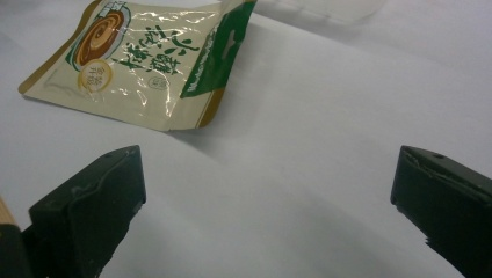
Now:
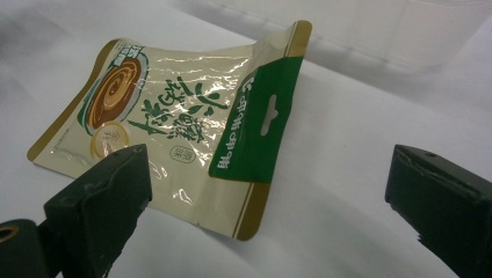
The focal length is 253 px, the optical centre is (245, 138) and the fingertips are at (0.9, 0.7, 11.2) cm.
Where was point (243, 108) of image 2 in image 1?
[210, 46]
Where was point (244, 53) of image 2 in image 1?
[212, 9]
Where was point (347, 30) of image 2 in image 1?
out of view
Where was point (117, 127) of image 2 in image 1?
[102, 64]
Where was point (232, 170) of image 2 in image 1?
[198, 89]
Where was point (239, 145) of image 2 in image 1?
[205, 72]
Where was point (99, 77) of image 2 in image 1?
[86, 27]
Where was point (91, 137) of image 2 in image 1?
[78, 72]
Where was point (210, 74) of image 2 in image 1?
[184, 24]
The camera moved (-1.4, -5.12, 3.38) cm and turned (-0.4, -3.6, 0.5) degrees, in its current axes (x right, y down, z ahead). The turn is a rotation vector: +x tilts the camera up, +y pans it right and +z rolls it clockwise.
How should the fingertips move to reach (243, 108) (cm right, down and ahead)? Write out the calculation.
Match in image 1: (210, 46)
Lens distortion: small
With the camera's turn undone = (210, 46) rotated by (0.4, 3.6, -0.5) degrees = (225, 45)
Shift in y = 45 - 108 = -63 px
Pixels from centre = 45 - 138 = -93 px
Depth = (focal length * move down - pixels from centre * move ahead) / shift = (253 * (-5.12) - (-93) * 3.38) / (-63) = (-1295.36 - (-314.34)) / (-63) = -981.02 / (-63) = 15.6 cm
Right of the camera = (x - centre x) * depth / focal length = (243 - 245) * 15.6 / 253 = -0.1 cm
Down from the camera = (y - centre y) * depth / focal length = (108 - 138) * 15.6 / 253 = -1.8 cm
Offset = (right, down, depth) - fingertips = (-0.1, -1.8, 15.6) - (0.9, 0.7, 11.2) = (-1.0, -2.5, 4.4) cm
Would closing now pinch that exact spot? no
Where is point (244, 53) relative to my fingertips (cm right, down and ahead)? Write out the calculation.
Match in image 1: (212, 9)
Lens distortion: small
With the camera's turn undone = (212, 9) rotated by (0.4, 3.6, -0.5) degrees = (227, 8)
Shift in y = 8 - 53 = -45 px
Pixels from centre = 8 - 138 = -130 px
Depth = (focal length * move down - pixels from centre * move ahead) / shift = (253 * (-5.12) - (-130) * 3.38) / (-45) = (-1295.36 - (-439.4)) / (-45) = -855.96 / (-45) = 19.0 cm
Right of the camera = (x - centre x) * depth / focal length = (244 - 245) * 19.0 / 253 = -0.1 cm
Down from the camera = (y - centre y) * depth / focal length = (53 - 138) * 19.0 / 253 = -6.4 cm
Offset = (right, down, depth) - fingertips = (-0.1, -6.4, 19.0) - (0.9, 0.7, 11.2) = (-1.0, -7.1, 7.8) cm
Would closing now pinch that exact spot? no
